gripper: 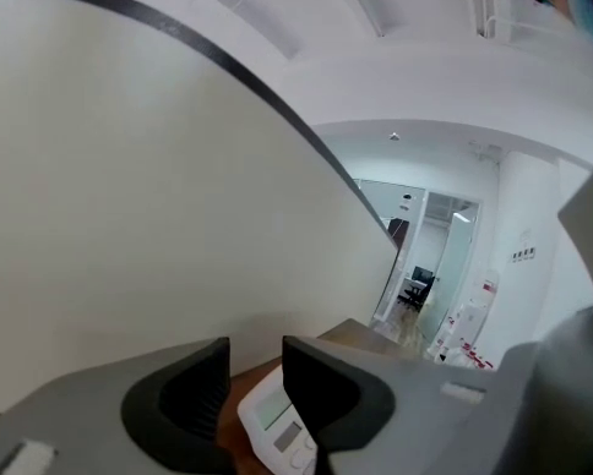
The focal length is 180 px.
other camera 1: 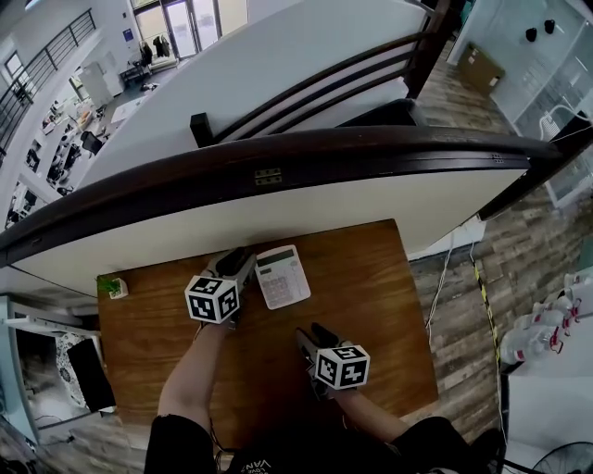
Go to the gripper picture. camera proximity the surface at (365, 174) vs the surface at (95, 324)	the surface at (95, 324)
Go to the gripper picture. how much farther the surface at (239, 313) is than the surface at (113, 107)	98 millimeters
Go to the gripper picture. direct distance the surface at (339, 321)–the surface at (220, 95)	449 millimeters
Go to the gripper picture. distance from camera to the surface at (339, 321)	408 millimeters
